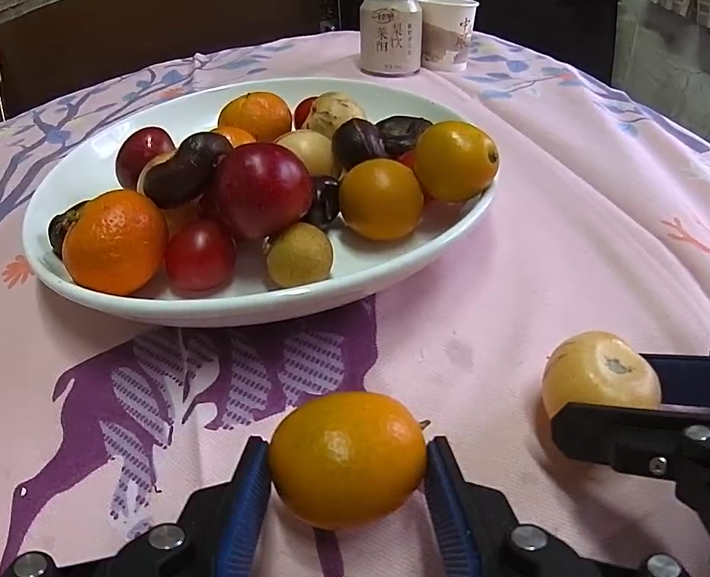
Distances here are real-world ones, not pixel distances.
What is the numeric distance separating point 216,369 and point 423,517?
9.4 cm

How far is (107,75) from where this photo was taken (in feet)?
3.058

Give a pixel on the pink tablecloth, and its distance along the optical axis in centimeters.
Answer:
(579, 232), 23.9 centimeters

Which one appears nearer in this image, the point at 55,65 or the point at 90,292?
the point at 90,292

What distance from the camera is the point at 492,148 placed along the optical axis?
0.628 ft

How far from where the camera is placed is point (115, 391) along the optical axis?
162 mm

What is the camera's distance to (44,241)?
19.1 cm

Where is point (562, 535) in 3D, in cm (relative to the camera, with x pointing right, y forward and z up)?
(6.6, 12.0, -7.5)

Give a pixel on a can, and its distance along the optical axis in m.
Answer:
(391,33), 0.425 m

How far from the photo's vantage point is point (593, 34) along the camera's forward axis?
4.031 feet

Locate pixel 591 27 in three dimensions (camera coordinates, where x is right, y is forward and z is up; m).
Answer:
(0.776, 1.214, 0.883)

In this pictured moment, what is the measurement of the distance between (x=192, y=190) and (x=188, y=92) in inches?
12.62

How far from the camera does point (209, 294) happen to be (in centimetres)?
18.7

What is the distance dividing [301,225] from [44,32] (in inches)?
44.52

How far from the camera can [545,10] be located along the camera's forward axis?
121.5cm

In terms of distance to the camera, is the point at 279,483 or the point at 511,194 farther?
the point at 511,194

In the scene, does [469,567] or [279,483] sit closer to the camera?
[469,567]

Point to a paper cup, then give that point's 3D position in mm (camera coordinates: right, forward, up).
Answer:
(449,33), at (103, 448, 282)

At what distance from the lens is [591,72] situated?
1.305m

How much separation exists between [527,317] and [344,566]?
0.417 feet
